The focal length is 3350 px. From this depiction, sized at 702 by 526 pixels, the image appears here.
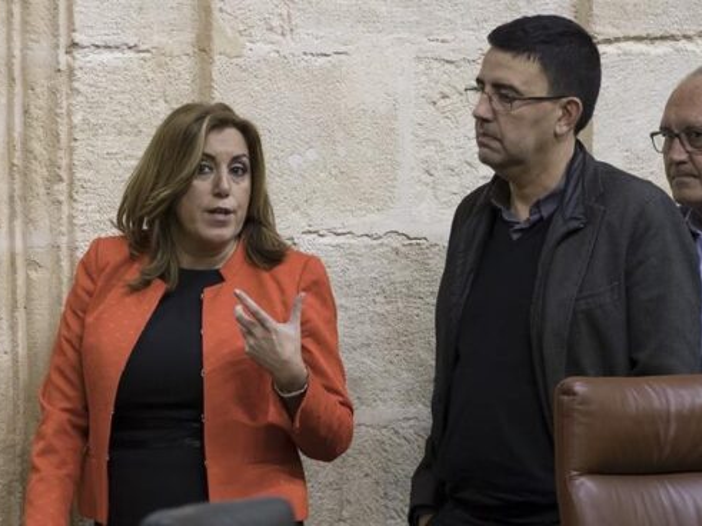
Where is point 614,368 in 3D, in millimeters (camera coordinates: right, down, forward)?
(525, 210, 6671)

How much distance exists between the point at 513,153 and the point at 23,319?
52.7 inches

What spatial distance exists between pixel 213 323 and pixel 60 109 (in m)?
1.02

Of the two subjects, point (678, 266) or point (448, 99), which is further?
point (448, 99)

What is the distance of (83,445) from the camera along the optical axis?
7.08 metres

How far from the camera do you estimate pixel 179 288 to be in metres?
6.98

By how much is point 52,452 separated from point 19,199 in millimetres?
847

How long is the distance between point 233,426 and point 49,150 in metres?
1.19

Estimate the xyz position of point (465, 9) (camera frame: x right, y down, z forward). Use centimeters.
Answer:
(28, -62, 818)

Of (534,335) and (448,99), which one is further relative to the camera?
(448,99)

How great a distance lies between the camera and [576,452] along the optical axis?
19.7 feet

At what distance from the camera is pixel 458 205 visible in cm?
788

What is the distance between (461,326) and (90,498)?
85 centimetres

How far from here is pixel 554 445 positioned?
260 inches

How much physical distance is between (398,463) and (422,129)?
0.81 metres

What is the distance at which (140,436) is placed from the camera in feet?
22.1

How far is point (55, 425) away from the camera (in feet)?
23.0

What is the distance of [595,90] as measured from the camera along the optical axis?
23.4 feet

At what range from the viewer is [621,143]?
8284mm

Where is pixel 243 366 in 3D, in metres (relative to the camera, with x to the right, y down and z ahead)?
(-0.22, 0.21, 6.79)

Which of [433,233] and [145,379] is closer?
[145,379]
